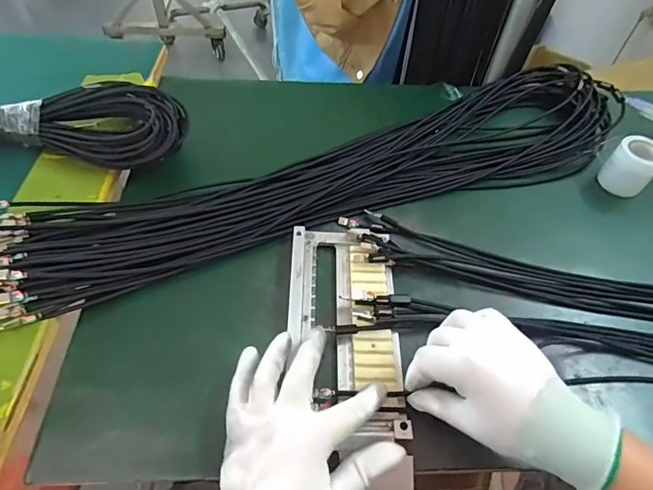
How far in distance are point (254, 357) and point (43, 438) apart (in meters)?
0.163

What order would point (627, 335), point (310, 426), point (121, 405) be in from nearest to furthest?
point (310, 426) < point (121, 405) < point (627, 335)

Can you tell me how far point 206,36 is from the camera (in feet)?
6.568

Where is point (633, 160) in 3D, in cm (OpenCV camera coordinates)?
(34.3, -9.5, 48.6)

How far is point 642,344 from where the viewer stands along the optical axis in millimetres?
400

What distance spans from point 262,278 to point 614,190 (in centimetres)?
43.5

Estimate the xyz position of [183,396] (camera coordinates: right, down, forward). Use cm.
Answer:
(-11.4, 12.0, 34.6)

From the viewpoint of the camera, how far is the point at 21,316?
357 mm

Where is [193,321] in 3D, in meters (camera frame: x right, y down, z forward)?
(-0.119, 0.069, 0.390)

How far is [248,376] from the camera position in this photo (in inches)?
13.45

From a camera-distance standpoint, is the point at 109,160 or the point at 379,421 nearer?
the point at 379,421

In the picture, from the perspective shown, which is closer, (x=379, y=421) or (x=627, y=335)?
(x=379, y=421)

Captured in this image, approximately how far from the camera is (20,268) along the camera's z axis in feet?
1.219

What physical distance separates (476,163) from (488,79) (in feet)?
0.618

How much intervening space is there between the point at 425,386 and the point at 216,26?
2.028 meters

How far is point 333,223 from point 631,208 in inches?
14.19

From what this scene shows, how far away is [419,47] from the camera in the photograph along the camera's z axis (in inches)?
28.17

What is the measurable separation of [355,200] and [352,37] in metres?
0.407

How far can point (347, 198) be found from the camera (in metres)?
0.475

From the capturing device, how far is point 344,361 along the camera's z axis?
37.6 cm

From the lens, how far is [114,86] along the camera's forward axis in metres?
0.512

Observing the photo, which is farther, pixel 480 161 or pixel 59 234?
pixel 480 161

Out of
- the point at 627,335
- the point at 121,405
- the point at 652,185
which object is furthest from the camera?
the point at 652,185
